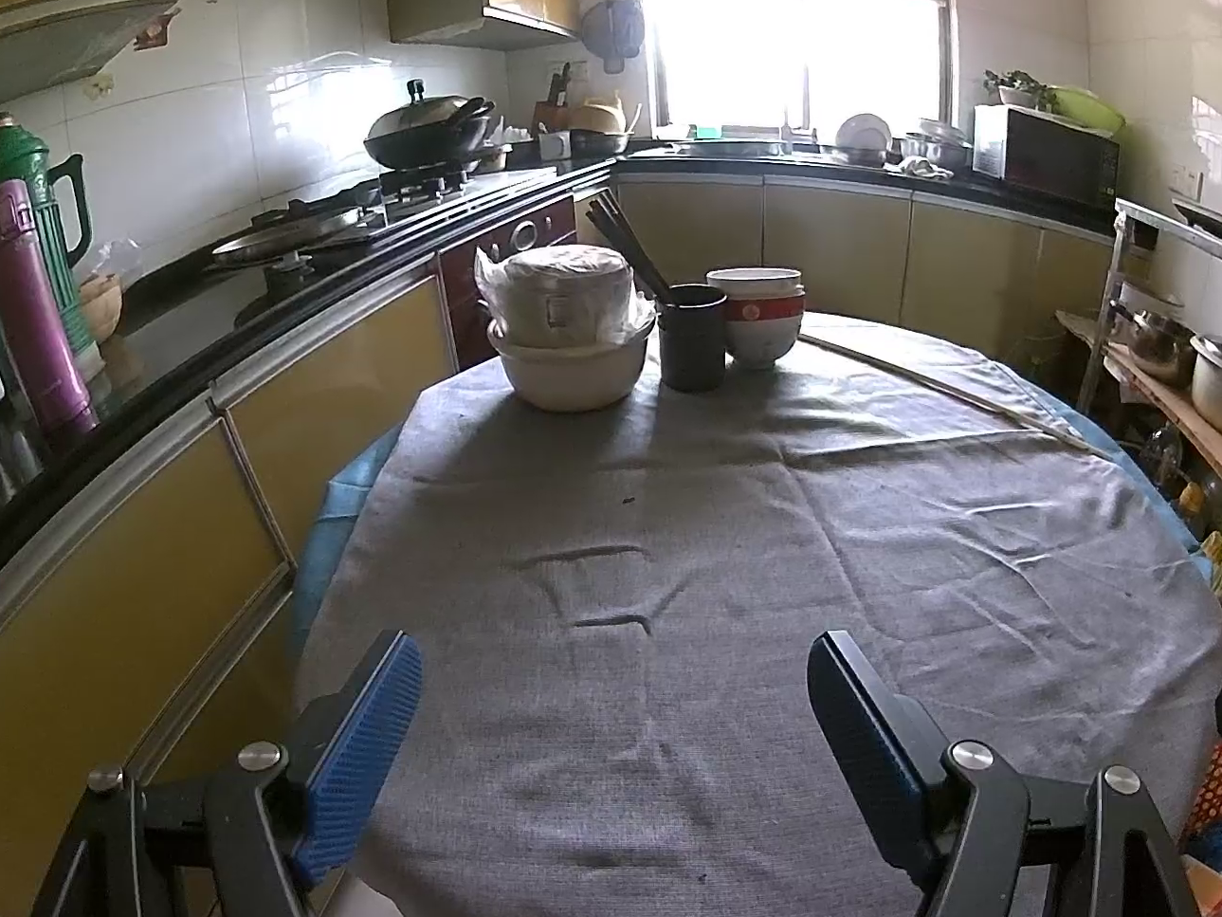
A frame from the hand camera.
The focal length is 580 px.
(1) Which way should the microwave at pixel (1030, 151) slide to reach the farther side edge of the photo, right or left? Answer in JSON.
Solution: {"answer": "left"}
(2) To move the microwave at pixel (1030, 151) toward the middle of the image, do I slide it left or right? Answer in JSON.
Solution: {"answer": "left"}
